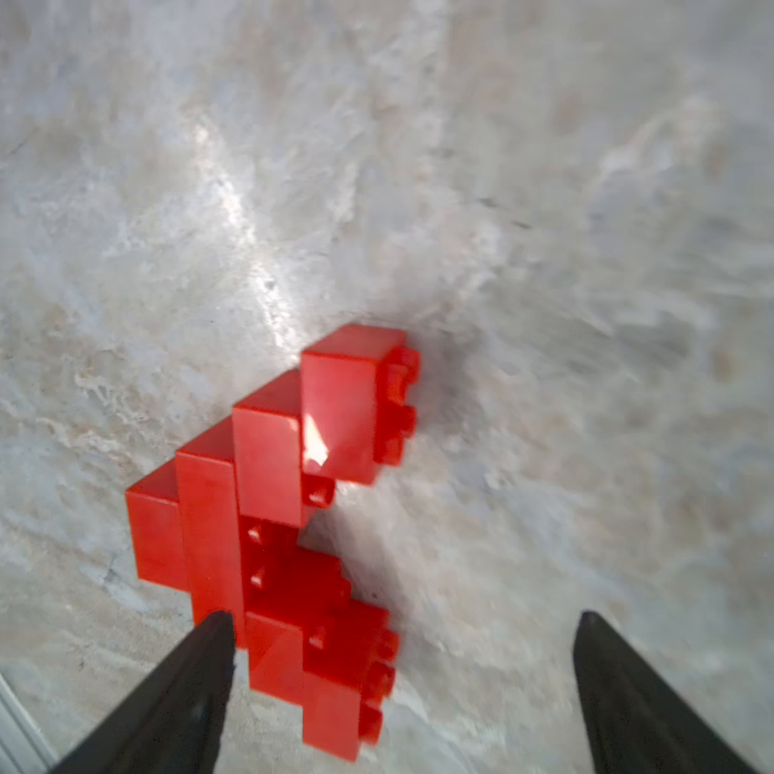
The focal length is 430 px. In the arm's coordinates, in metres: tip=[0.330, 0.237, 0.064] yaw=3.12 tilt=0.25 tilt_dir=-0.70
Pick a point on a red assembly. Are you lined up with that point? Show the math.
Red assembly: pixel (220, 511)
Where the gripper would land: (445, 504)
Error right in the picture ≈ -0.059 m
Error up in the picture ≈ 0.010 m
Picture right, in the arm's axes = (cos(yaw), sin(yaw)) = (cos(3.12), sin(3.12)) = (-1.000, 0.022)
Picture up, in the arm's axes = (-sin(yaw), cos(yaw)) = (-0.022, -1.000)
Move = error right * picture right + error up * picture up = -0.059 * (-1.000, 0.022) + 0.010 * (-0.022, -1.000) = (0.059, -0.011) m
Target = tip + move = (0.330, 0.237) + (0.059, -0.011) = (0.389, 0.226) m
Length of the move = sqrt(0.059^2 + (-0.011)^2) = 0.060 m
Lined up (within 0.02 m)? 0.060 >= 0.02, so no
